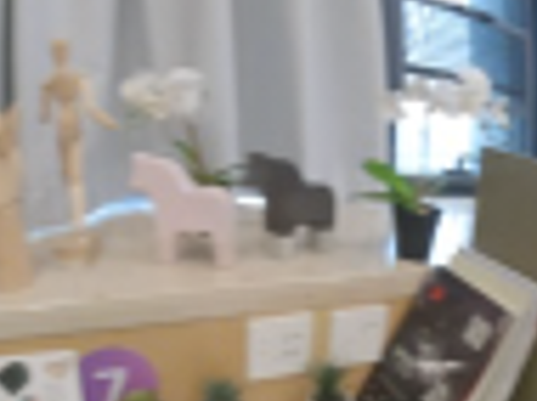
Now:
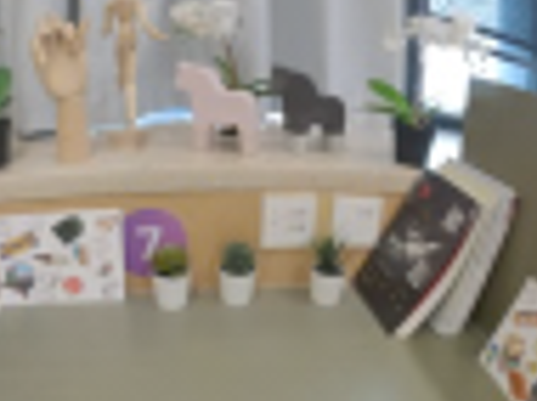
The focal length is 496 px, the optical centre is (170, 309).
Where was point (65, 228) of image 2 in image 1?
[8, 376]
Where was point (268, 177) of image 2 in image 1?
[252, 299]
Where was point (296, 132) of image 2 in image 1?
[280, 233]
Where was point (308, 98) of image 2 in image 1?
[291, 188]
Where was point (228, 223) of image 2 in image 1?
[207, 356]
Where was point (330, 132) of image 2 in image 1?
[319, 229]
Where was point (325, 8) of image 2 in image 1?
[298, 72]
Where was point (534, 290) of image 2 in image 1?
out of view
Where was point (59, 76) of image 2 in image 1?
out of view
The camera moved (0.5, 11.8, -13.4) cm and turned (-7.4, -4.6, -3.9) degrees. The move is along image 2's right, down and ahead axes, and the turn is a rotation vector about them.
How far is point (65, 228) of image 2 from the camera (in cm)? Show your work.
Match in image 1: (8, 376)
Lens distortion: too large to triangulate
Depth ~ 75.1 cm
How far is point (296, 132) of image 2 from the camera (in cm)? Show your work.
Match in image 1: (280, 233)
Lens distortion: too large to triangulate
Depth ~ 78.5 cm
